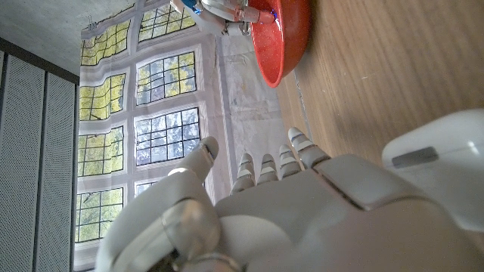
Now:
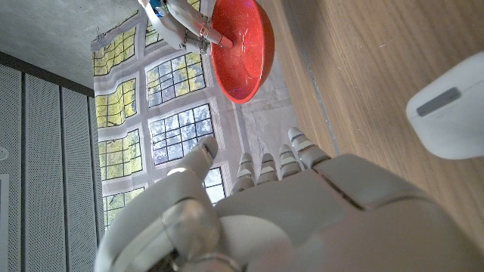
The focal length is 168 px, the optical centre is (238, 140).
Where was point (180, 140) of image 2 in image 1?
[165, 142]
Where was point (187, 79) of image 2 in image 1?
[178, 80]
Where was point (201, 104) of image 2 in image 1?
[190, 107]
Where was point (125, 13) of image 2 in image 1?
[121, 5]
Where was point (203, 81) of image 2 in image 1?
[194, 84]
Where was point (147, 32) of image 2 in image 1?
[141, 27]
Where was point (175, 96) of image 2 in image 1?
[165, 96]
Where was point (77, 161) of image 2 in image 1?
[57, 152]
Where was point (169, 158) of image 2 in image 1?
[151, 160]
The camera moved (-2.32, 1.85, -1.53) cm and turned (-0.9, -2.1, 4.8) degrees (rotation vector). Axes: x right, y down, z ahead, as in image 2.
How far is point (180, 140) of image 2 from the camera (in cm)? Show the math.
Same point in image 1: (165, 142)
Lens distortion: small
With the camera's turn undone = (165, 142) rotated by (0.9, 2.1, -4.8) degrees = (173, 145)
Parallax in x = 173 − 180 = -7 px, too small to triangulate
Estimated depth ≈ 65.3 cm
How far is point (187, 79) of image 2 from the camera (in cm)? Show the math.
Same point in image 1: (178, 80)
Lens distortion: small, but non-square pixels can throw off triangulation
Estimated depth ≈ 68.6 cm
